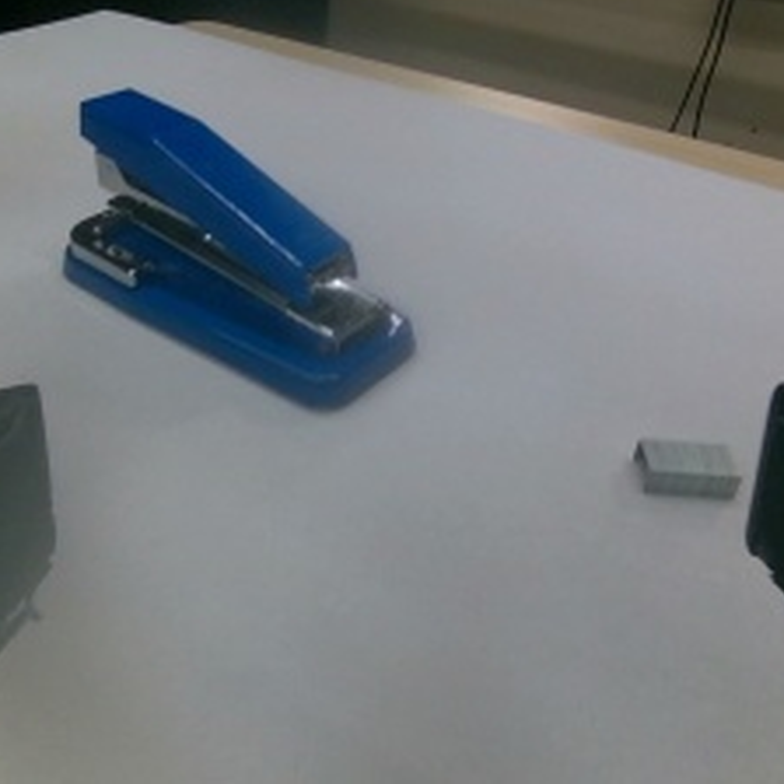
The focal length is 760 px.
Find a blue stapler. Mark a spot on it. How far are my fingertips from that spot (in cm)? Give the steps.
Where the fingertips would meet: at (391, 407), depth: about 11.2 cm
Blue stapler: at (204, 250), depth: about 25.0 cm
Forward = object depth - fingertip depth = 25.0 - 11.2 = 13.8 cm
Right of the fingertips: about -5.0 cm
Down from the fingertips: about -4.4 cm
Straight-line distance = sqrt(forward^2 + right^2 + down^2) = sqrt(13.8^2 + (-5.0)^2 + (-4.4)^2) = 15.3 cm
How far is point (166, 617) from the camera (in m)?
0.168
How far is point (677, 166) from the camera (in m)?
0.379
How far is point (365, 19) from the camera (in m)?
1.520
